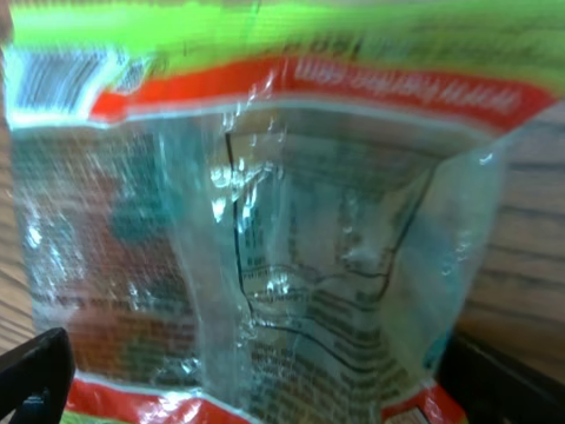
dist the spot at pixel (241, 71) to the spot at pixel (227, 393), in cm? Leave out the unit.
8.1
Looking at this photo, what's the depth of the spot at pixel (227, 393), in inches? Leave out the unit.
3.9
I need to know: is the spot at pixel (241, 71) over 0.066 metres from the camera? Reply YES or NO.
YES
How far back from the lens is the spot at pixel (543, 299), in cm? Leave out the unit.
9.4
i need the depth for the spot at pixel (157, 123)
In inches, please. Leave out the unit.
3.7
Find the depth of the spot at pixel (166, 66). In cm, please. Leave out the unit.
9.3
